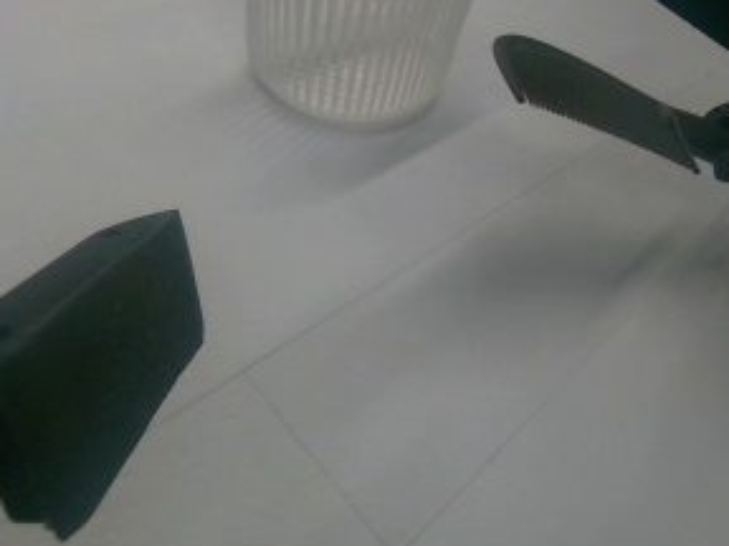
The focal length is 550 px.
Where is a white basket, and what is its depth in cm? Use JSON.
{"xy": [350, 34], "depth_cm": 26.6}
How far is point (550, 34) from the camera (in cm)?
45.6
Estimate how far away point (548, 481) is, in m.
0.230
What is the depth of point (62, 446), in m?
0.060
